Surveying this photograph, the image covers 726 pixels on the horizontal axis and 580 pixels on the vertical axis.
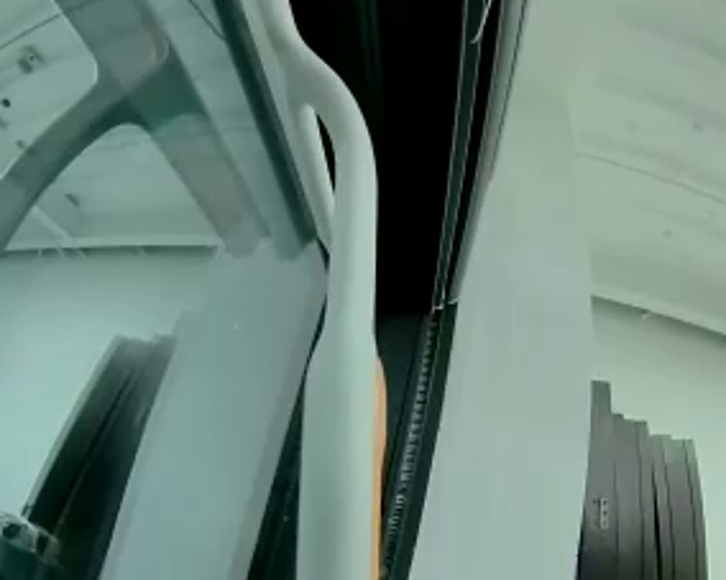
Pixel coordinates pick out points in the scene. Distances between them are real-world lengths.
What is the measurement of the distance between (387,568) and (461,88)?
0.554m

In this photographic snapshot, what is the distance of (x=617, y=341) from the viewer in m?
1.768

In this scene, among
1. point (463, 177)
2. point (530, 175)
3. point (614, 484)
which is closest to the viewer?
point (463, 177)

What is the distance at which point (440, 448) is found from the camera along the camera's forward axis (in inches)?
21.02

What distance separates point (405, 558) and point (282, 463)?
0.228 meters

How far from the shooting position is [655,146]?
1358 millimetres

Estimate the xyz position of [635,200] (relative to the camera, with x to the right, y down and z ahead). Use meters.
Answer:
(1.151, -0.448, 1.578)

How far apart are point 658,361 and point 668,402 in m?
0.217

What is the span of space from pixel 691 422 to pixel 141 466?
2199 millimetres

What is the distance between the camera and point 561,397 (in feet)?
1.908

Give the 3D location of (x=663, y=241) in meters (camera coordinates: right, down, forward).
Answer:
(1.389, -0.313, 1.670)

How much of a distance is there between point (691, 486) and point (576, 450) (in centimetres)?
43.5

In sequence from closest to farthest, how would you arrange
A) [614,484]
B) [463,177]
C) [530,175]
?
[463,177] → [614,484] → [530,175]

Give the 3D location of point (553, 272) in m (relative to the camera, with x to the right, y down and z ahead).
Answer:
(0.351, -0.047, 0.716)

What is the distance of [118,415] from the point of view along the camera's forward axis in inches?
32.23

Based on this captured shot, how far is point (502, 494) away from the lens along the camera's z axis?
1.629ft

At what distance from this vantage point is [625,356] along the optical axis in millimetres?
1718

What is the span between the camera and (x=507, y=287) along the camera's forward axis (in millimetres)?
693

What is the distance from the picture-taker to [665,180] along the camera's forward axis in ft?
4.746

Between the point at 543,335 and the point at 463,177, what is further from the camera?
the point at 543,335

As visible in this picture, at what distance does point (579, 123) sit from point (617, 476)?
1273 mm

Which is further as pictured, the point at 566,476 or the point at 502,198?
the point at 502,198
